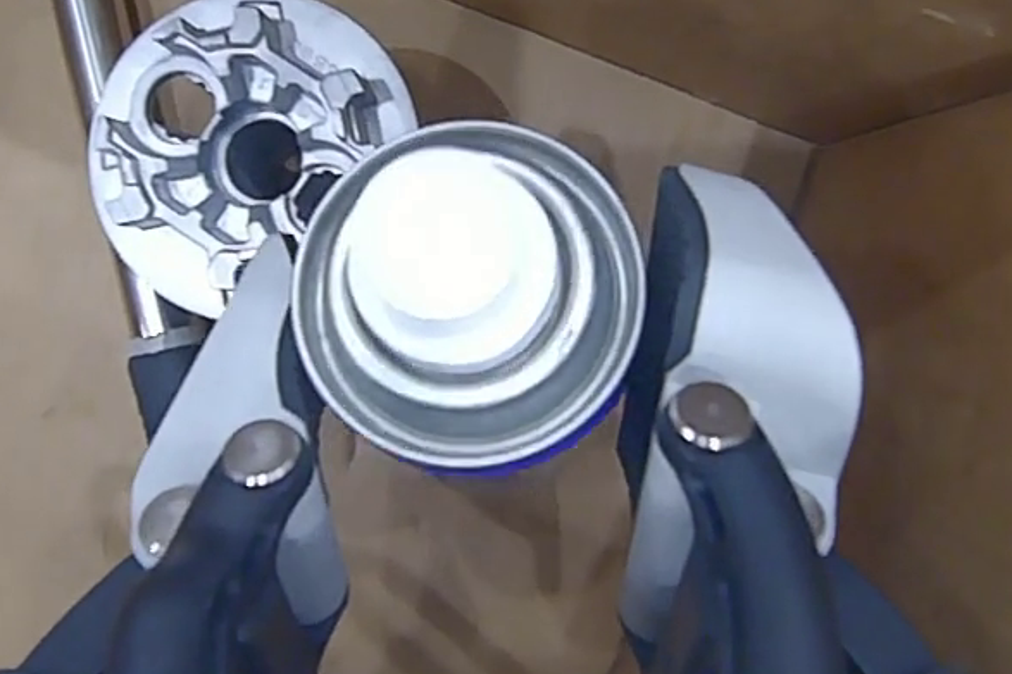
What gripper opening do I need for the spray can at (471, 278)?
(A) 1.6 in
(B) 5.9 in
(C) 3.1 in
A
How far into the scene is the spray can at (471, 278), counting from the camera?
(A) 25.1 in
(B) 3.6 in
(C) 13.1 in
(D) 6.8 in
B
